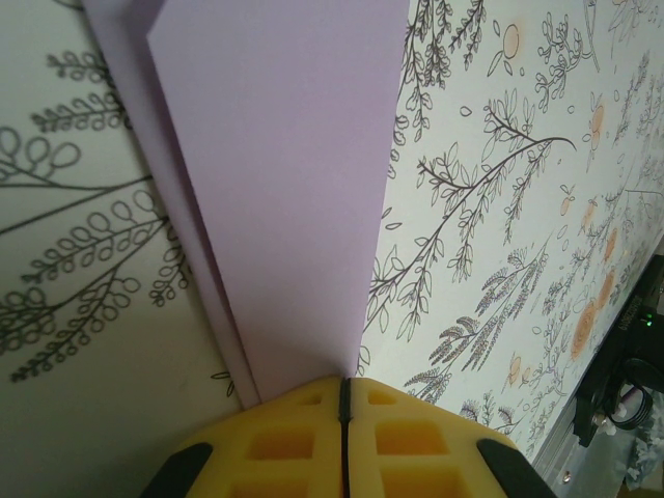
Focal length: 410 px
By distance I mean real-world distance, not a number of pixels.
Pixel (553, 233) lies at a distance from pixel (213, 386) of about 158 millimeters.
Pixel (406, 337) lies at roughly 111 millimeters from the camera.
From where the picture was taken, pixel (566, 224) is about 183 millimeters away.
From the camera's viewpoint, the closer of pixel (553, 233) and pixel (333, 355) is pixel (333, 355).
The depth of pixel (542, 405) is 230 millimeters.
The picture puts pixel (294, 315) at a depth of 75 millimeters.
